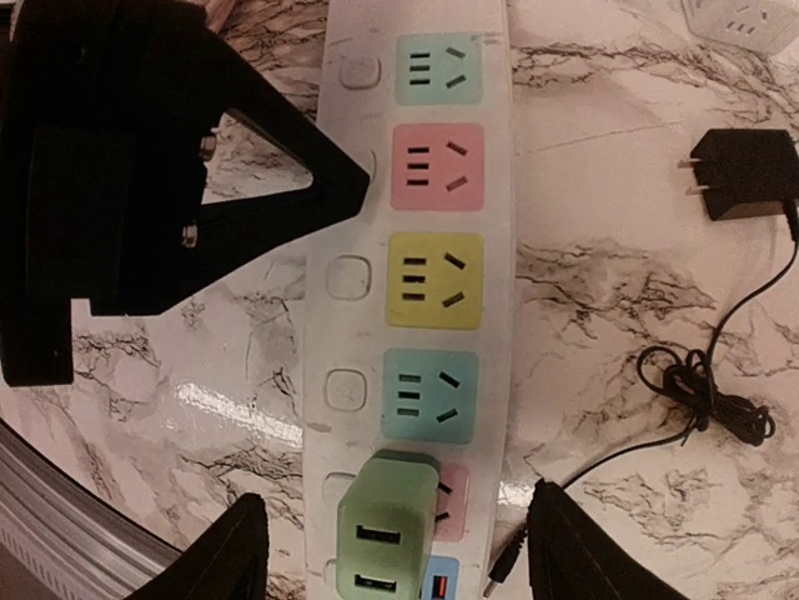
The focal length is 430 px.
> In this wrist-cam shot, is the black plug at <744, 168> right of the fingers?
yes
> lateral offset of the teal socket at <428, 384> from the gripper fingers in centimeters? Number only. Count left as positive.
-1.3
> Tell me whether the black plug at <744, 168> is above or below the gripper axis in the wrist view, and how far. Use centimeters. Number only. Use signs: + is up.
7.8
